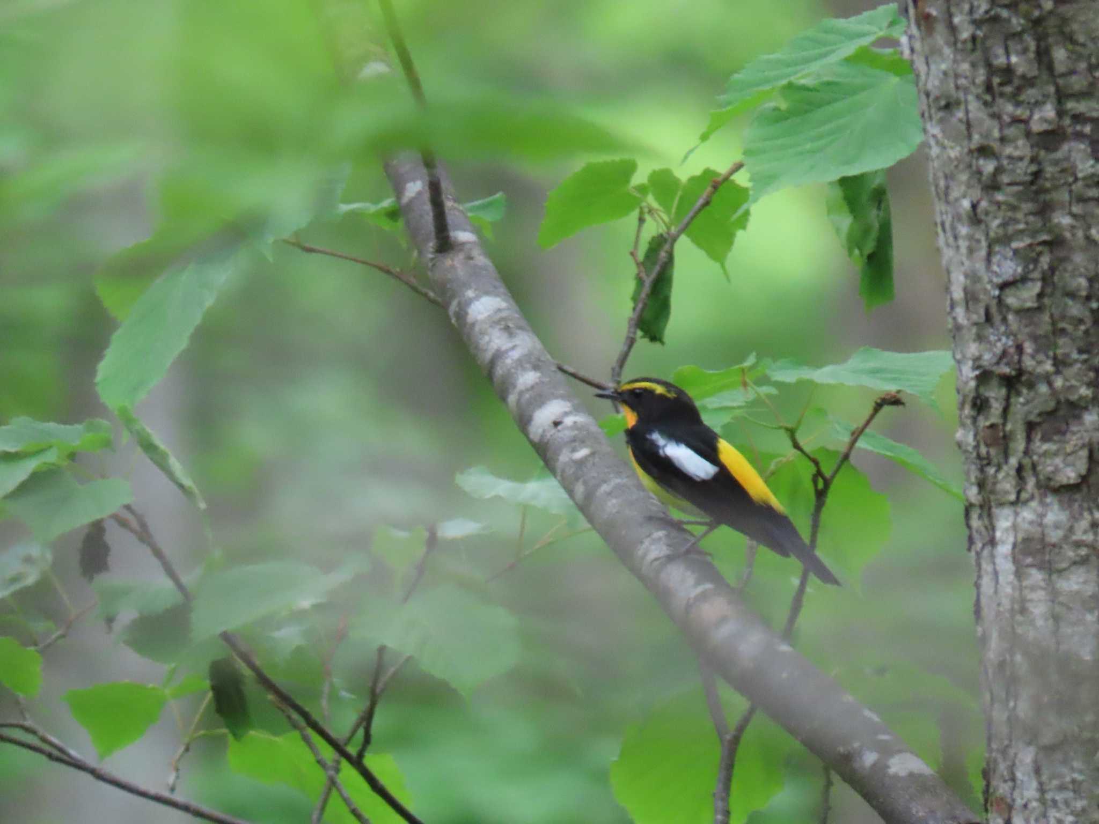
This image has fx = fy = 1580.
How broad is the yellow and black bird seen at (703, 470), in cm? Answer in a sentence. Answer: The width across the yellow and black bird seen at (703, 470) works out to 3.8 centimeters.
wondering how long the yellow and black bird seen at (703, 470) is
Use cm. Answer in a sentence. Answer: Along its longest axis, the yellow and black bird seen at (703, 470) measures 13.8 centimeters.
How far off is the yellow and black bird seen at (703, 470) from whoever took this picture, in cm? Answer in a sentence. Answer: The distance between the camera and the yellow and black bird seen at (703, 470) comes out to 72.8 centimeters.
